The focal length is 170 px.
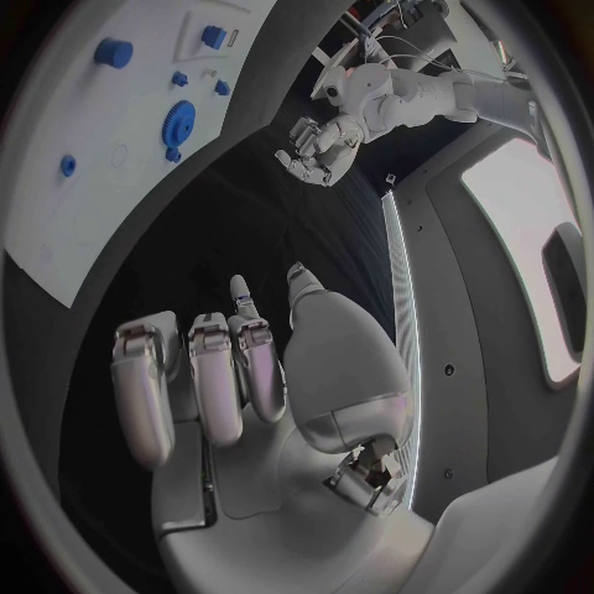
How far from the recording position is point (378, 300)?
131.2cm

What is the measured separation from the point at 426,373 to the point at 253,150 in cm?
179.9

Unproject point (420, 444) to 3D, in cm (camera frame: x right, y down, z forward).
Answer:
(90.9, 84.1, 79.7)

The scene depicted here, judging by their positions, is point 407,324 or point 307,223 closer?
point 307,223

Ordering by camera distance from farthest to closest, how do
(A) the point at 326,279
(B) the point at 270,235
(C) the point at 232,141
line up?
(A) the point at 326,279 → (B) the point at 270,235 → (C) the point at 232,141

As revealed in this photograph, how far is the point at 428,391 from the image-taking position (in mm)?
932

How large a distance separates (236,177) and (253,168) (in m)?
0.147

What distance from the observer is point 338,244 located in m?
1.142

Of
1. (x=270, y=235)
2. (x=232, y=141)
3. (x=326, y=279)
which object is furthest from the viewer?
(x=326, y=279)

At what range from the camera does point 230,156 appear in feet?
2.473

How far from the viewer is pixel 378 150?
7.338 feet

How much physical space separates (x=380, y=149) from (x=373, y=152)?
147mm

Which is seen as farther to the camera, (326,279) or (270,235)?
(326,279)

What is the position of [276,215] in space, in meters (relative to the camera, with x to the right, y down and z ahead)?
(-0.087, -0.353, 0.846)

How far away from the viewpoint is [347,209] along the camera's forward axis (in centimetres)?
142.7

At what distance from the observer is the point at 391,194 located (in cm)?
254.6

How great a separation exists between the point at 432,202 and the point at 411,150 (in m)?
1.088

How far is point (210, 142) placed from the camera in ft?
0.953

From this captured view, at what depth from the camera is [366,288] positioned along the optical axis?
4.035 ft

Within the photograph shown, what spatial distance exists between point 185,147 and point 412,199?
9.546ft

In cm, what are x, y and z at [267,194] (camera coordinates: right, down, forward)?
(-13.8, -46.0, 85.1)

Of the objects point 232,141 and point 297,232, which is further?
point 297,232

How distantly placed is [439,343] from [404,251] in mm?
1090
